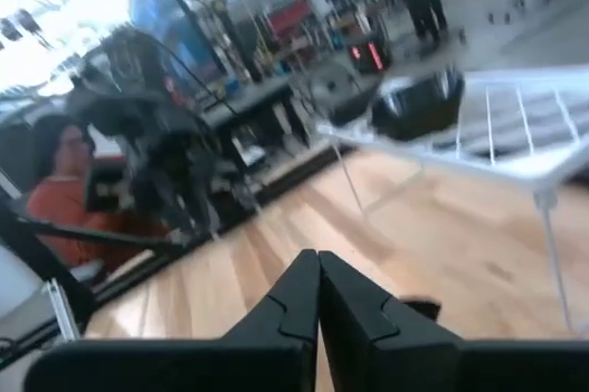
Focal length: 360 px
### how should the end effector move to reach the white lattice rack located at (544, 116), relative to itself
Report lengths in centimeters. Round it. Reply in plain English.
19 centimetres right, 2 centimetres up and 18 centimetres forward in the hand's frame.

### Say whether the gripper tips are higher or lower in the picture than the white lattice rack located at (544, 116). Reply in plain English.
In the picture, the gripper tips appear lower than the white lattice rack located at (544, 116).

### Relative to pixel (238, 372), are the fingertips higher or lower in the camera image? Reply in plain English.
The fingertips are higher in the camera image.

